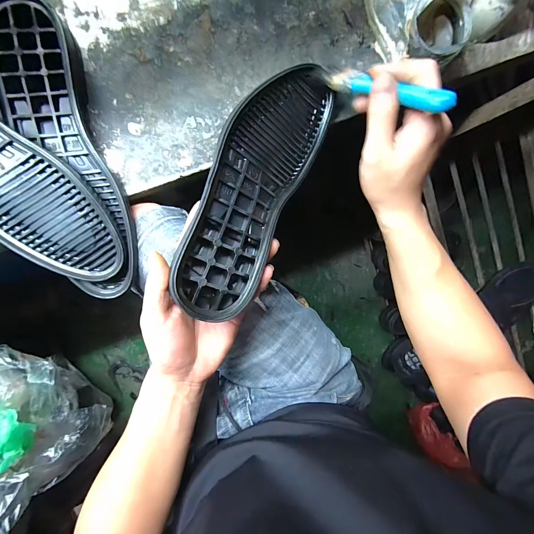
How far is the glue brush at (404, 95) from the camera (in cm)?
24.6
